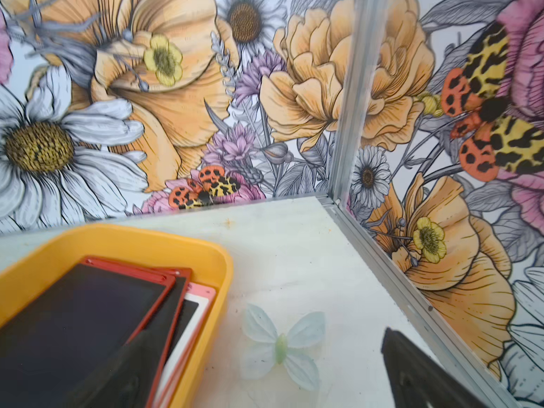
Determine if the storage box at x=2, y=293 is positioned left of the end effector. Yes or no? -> yes
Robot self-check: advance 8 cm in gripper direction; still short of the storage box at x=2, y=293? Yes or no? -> yes
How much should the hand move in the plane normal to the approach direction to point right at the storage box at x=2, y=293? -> 29.9 cm to the left / 10.9 cm down
